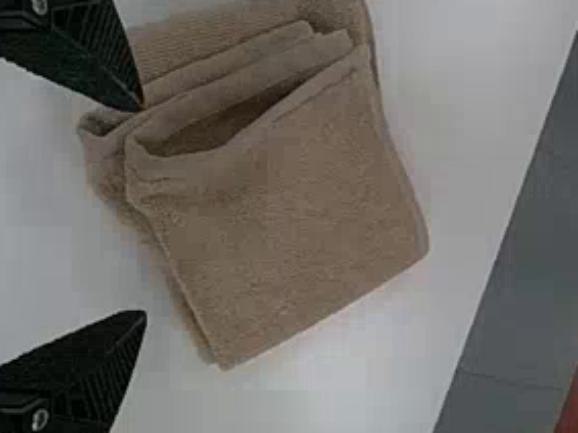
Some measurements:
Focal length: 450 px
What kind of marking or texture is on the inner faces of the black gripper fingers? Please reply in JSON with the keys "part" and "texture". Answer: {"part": "black gripper fingers", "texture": "ridged"}
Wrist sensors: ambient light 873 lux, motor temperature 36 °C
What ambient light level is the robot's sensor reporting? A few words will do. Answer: 873 lux
How far from the towel at pixel [284, 219] is the spot at pixel [76, 121]? A rough figure will do. Answer: Estimated: 14 cm.
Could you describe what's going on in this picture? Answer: A folded brown towel lies on a smooth white surface, with its layers slightly open near the top. Two black, ridged gripper fingers reach in from the left. Beyond the white surface on the right there is a grey area, with a bit of red in the bottom corner.
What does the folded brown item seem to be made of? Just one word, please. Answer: Fabric
